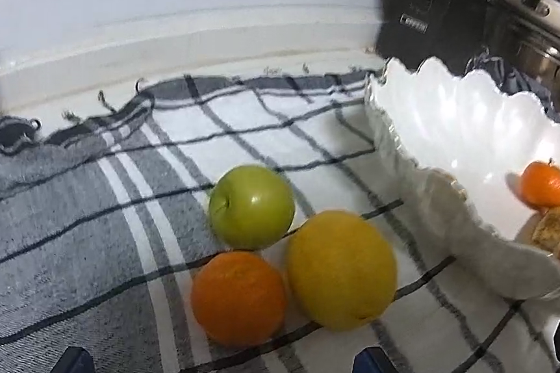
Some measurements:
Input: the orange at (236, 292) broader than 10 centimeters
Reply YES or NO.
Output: NO
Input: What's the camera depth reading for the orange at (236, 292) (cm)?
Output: Around 17.6 centimeters.
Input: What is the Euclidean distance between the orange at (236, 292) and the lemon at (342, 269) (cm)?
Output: It comes to 4.8 centimeters.
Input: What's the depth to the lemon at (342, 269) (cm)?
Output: Roughly 17.3 centimeters from the viewpoint.
